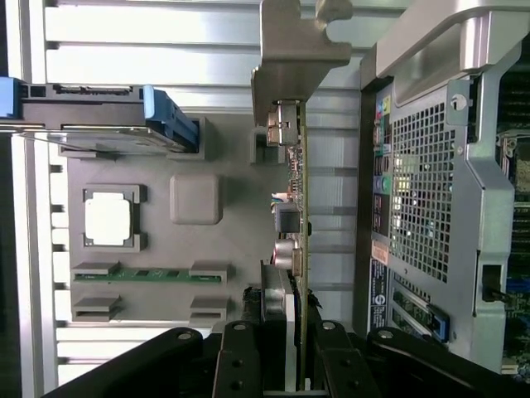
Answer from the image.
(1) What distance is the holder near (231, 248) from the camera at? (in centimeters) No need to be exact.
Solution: 33cm.
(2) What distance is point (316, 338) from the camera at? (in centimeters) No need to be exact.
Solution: 10cm.
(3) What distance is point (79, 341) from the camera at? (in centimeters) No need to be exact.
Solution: 33cm.
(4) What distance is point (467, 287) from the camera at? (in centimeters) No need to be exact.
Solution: 17cm.
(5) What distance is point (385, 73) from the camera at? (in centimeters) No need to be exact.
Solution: 26cm.
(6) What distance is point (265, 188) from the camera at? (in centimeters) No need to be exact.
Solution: 32cm.
